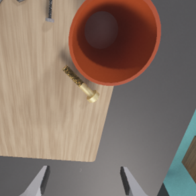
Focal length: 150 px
1. What left/right and up/down correction puts the cup dead ahead of the jaws?
[A] left 2 in, down 5 in [B] right 2 in, down 5 in [C] left 2 in, up 5 in [D] right 2 in, up 5 in
[D] right 2 in, up 5 in
2. Vertical misalignment, gripper frame, to the bolt at [81, 84]: how much and which way?
[A] down 2 in [B] up 2 in
[B] up 2 in
3. The bolt at [81, 84] — how far ahead of the fingertips along the approach axis in inches?
5 in
